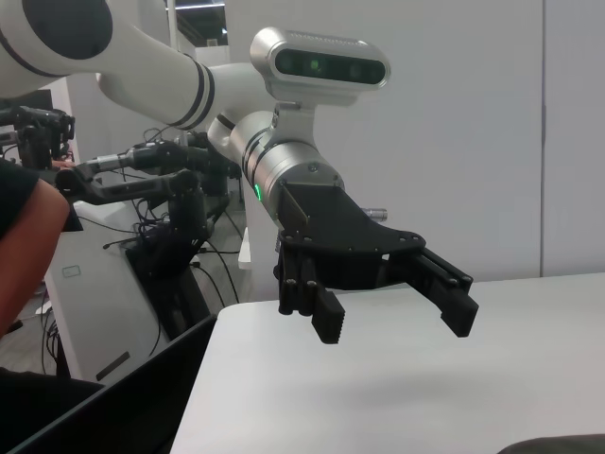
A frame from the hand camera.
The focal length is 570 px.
**Depth estimate for the surface at (219, 358), please. No need to be exact.**
60 centimeters

**Farther one, the surface at (141, 293) or the surface at (486, 394)?**
the surface at (141, 293)

**How much distance lies between the surface at (261, 329) and the surface at (188, 313), point to point? No need to be exact.**
113 centimeters

**Range to the surface at (361, 436)? No need to be exact.**
44 centimeters

